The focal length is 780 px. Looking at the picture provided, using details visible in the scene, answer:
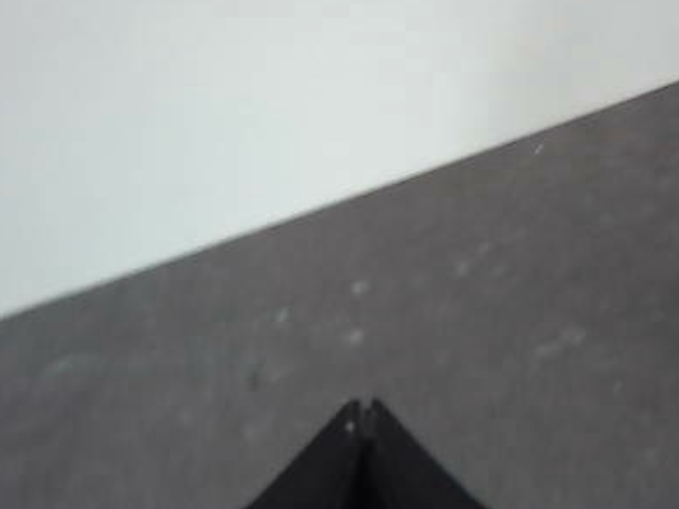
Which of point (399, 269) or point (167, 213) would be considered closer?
point (399, 269)

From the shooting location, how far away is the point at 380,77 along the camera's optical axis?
76.2cm

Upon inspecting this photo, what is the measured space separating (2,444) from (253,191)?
32.9 cm

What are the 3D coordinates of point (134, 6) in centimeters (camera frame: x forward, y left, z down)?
(69.8, 17.8, -21.7)

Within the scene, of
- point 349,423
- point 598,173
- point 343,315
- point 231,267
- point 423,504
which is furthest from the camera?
point 231,267

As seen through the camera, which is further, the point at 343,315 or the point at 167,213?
the point at 167,213

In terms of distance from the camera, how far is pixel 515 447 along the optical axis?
409 millimetres

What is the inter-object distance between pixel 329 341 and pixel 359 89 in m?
0.301

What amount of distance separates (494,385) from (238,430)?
0.537 ft

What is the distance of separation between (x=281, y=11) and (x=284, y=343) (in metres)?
0.321

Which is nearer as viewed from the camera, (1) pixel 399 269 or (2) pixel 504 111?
(1) pixel 399 269

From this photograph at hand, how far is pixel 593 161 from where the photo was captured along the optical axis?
70.1 centimetres

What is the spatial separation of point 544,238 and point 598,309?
114 mm

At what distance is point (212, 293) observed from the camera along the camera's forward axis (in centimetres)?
69.3

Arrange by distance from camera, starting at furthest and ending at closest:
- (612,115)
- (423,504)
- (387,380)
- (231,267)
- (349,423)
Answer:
(612,115) > (231,267) > (387,380) > (349,423) > (423,504)

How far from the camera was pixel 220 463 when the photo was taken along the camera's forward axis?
18.67 inches

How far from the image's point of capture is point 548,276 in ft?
1.816

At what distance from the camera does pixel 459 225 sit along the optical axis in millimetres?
668

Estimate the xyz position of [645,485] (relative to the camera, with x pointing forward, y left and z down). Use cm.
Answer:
(36.2, -14.2, 10.8)

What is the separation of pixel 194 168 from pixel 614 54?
1.437 ft

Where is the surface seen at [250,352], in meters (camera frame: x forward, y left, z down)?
(0.583, 0.066, 0.073)

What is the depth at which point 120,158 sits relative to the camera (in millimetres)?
744

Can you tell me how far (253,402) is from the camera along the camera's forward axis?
1.713 ft
